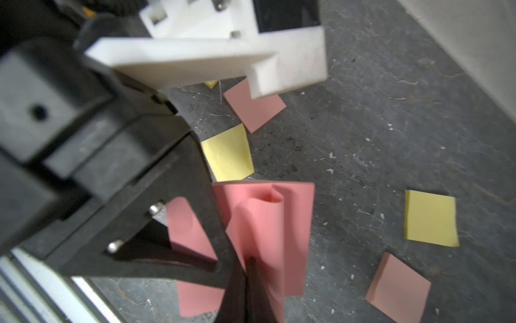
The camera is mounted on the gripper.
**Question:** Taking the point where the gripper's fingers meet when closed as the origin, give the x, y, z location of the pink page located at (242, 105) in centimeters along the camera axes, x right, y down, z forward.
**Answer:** (-1.0, -13.6, 20.0)

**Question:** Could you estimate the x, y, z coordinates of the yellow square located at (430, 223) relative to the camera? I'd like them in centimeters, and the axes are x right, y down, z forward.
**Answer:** (30.6, 9.6, 30.3)

